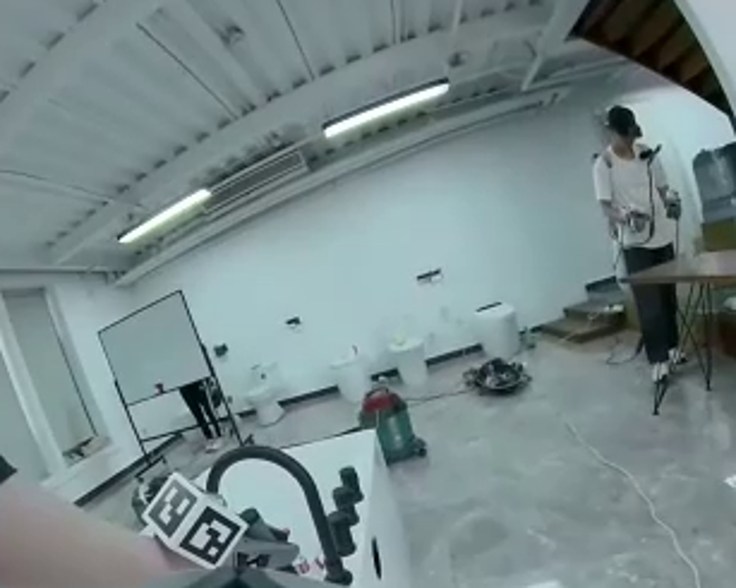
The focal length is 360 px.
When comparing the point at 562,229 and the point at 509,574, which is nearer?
the point at 509,574

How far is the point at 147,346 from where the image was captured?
324.4cm

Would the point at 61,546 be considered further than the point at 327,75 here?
No

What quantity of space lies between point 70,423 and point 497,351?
5.060 meters

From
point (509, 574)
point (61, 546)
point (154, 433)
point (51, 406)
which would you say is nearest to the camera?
point (61, 546)

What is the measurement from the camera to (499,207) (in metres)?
4.707

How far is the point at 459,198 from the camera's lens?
4724 mm

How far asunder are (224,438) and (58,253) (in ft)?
9.793

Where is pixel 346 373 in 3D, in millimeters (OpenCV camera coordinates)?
(-215, 850, 3928)

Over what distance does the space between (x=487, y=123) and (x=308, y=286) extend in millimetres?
3067

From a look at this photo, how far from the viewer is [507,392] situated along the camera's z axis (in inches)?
117.18

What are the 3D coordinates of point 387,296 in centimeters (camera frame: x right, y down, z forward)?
(24.1, 2.7, 472.3)

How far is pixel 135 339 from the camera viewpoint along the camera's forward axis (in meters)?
3.246

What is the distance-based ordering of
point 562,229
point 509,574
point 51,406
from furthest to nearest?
point 562,229 → point 51,406 → point 509,574

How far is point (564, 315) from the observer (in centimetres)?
466.6

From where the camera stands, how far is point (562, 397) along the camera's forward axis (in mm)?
2553

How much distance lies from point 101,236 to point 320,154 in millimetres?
2878

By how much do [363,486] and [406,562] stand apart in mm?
547

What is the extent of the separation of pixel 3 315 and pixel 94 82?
8.959ft

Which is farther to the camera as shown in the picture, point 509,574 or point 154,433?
point 154,433

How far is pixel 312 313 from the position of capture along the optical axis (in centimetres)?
471.9

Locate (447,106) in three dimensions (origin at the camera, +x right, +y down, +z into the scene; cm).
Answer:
(102.5, -226.1, 453.9)

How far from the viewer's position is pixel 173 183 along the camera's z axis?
3.305 metres
